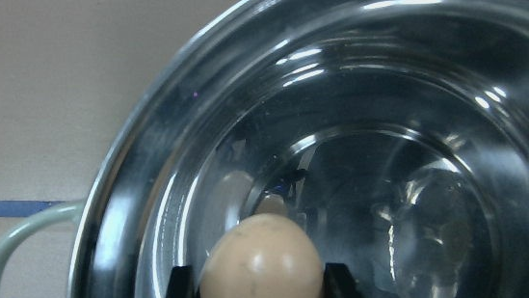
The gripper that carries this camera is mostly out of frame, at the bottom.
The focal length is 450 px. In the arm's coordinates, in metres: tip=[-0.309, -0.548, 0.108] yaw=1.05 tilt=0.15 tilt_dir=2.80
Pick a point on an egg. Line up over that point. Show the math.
Egg: pixel (262, 275)
Going straight down, the gripper lands at: (257, 292)
Error right in the image: about 0.002 m
Error up in the image: about 0.011 m
Image right, in the arm's axes = (cos(yaw), sin(yaw)) = (cos(1.05), sin(1.05)) = (0.498, 0.867)
Image up, in the arm's axes = (-sin(yaw), cos(yaw)) = (-0.867, 0.498)
Move = error right * image right + error up * image up = 0.002 * (0.498, 0.867) + 0.011 * (-0.867, 0.498) = (-0.009, 0.007) m
Target = tip + move = (-0.309, -0.548) + (-0.009, 0.007) = (-0.318, -0.541) m
Distance to move = sqrt((-0.009)^2 + 0.007^2) = 0.011 m
Lined up before the move (within 0.02 m)? 0.011 < 0.02, so yes
